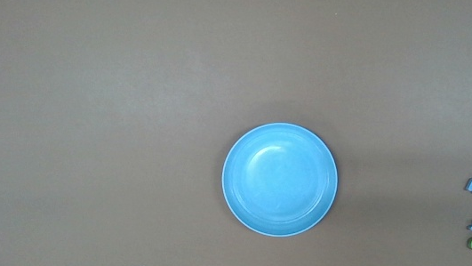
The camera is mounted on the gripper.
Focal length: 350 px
* **breadth of the blue plate at 279,168 (inches):** 8
* **the blue plate at 279,168 depth (inches):** 24
